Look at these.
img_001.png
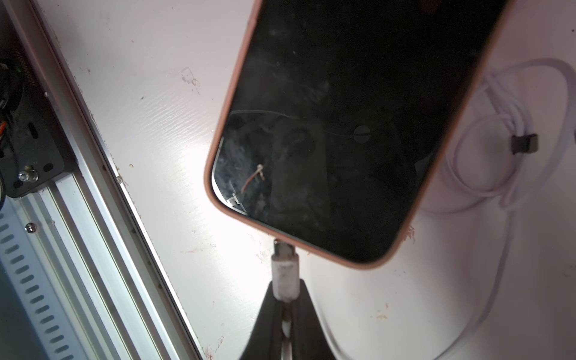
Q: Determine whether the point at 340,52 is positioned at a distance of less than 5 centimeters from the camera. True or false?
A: False.
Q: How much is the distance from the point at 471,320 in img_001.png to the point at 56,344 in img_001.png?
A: Measured point to point, the point at 471,320 in img_001.png and the point at 56,344 in img_001.png are 42.1 centimeters apart.
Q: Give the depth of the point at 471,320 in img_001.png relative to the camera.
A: The depth of the point at 471,320 in img_001.png is 19.6 centimeters.
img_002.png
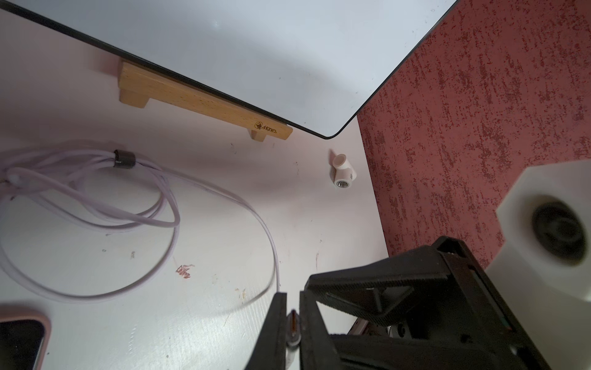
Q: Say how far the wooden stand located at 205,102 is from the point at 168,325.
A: Measured in 3D, the distance from the wooden stand located at 205,102 to the point at 168,325 is 20.6 centimeters.
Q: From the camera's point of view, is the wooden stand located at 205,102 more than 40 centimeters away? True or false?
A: False.
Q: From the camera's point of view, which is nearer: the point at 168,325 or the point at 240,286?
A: Between the point at 168,325 and the point at 240,286, the one that comes first in depth is the point at 168,325.
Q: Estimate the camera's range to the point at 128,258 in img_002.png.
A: The point at 128,258 in img_002.png lies at roughly 18.7 centimeters from the camera.
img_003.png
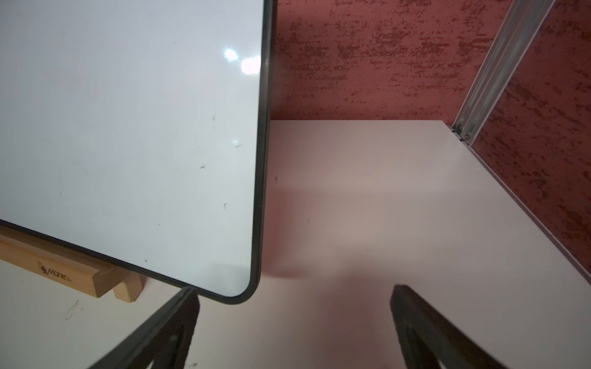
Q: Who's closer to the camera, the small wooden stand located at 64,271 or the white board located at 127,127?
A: In the comparison between the small wooden stand located at 64,271 and the white board located at 127,127, the closer to the camera is the white board.
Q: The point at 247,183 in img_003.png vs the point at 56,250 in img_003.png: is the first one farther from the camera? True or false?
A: False.
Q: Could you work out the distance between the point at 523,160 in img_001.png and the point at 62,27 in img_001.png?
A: As the crow flies, the point at 523,160 in img_001.png to the point at 62,27 in img_001.png is 45.1 centimeters.
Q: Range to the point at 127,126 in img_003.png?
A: The photo places the point at 127,126 in img_003.png at a depth of 13.4 centimeters.
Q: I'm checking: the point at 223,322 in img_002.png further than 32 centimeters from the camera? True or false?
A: False.
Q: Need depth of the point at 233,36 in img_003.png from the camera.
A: The point at 233,36 in img_003.png lies at roughly 10.3 centimeters from the camera.
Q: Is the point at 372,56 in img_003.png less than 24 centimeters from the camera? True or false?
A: False.
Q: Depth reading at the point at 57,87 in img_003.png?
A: Seen from the camera, the point at 57,87 in img_003.png lies at a depth of 14.1 centimeters.
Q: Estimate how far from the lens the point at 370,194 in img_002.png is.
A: The distance between the lens and the point at 370,194 in img_002.png is 62.4 centimeters.
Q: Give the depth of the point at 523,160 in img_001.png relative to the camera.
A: The range from the camera to the point at 523,160 in img_001.png is 18.4 centimeters.
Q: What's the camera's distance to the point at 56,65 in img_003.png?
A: The z-distance from the camera to the point at 56,65 in img_003.png is 13.8 centimeters.
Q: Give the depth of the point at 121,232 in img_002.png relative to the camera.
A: The point at 121,232 in img_002.png appears at a camera distance of 18.5 centimeters.
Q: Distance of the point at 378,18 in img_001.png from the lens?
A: Relative to the camera, the point at 378,18 in img_001.png sits at a depth of 6.8 centimeters.
